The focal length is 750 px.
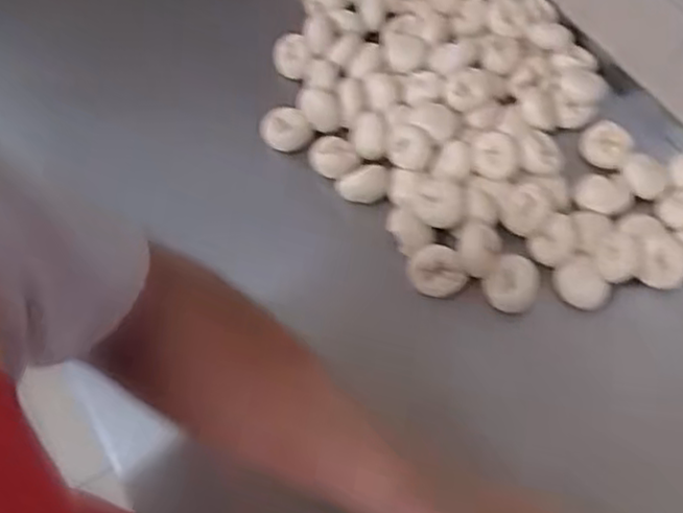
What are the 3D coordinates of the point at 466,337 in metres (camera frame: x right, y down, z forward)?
(0.134, 0.088, 0.807)

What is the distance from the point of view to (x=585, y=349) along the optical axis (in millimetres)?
752

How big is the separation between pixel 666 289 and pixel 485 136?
0.22m

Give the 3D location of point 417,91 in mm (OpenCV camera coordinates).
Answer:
(78, -169, 766)

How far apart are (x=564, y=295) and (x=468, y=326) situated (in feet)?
0.47

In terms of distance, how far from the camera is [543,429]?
31.45 inches

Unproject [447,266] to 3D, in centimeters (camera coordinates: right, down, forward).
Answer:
(9.5, 0.9, 67.3)

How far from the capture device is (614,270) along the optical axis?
65.5 centimetres

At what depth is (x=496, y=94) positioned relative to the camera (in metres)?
0.78

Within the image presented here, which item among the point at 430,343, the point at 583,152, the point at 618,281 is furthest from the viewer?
the point at 430,343

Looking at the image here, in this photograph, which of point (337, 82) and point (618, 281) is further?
point (337, 82)

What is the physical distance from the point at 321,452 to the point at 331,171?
343mm

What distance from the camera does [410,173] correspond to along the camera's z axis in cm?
73.0

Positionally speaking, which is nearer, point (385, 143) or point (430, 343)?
point (385, 143)

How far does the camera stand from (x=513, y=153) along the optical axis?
70.3 centimetres

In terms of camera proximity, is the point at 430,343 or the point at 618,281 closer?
the point at 618,281

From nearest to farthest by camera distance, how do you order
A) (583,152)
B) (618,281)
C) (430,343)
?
1. (618,281)
2. (583,152)
3. (430,343)

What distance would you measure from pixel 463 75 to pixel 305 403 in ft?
1.38

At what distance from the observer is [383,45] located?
0.81 meters

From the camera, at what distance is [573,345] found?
0.76 meters

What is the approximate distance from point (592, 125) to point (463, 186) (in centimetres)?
15.7

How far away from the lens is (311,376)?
46.8 centimetres

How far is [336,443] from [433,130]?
365 mm
